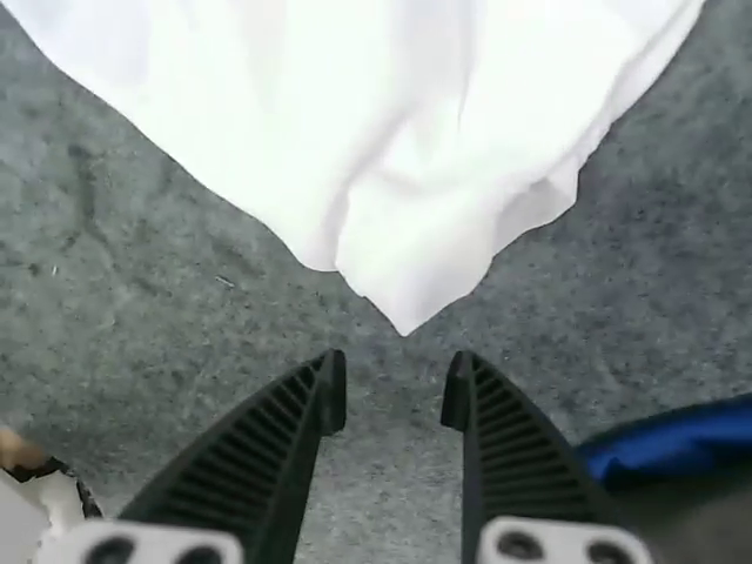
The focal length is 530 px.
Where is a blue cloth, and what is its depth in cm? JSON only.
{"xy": [670, 442], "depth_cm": 20.3}
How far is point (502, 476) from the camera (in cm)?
8.9
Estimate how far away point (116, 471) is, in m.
0.24
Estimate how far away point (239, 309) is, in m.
0.20
